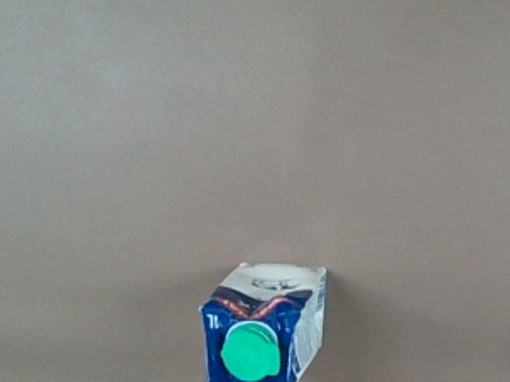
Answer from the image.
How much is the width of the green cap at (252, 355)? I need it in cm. Approximately 3.3 cm
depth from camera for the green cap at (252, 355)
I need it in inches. Approximately 14.8 in
